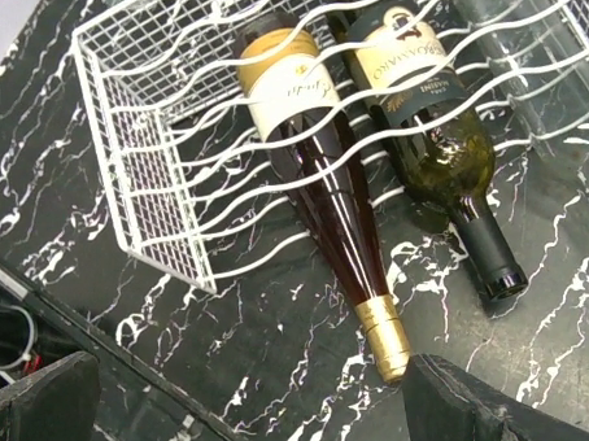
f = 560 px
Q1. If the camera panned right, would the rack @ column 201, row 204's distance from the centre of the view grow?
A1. yes

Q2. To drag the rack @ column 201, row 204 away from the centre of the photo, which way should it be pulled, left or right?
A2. left

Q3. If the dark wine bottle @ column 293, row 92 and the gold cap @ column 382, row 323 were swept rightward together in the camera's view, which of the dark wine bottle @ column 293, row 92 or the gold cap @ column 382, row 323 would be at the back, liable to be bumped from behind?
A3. the dark wine bottle

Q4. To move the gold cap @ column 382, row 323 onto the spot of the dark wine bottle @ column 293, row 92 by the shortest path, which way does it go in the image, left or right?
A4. left

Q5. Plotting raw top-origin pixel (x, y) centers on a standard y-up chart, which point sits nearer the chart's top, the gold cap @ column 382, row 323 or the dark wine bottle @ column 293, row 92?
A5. the gold cap

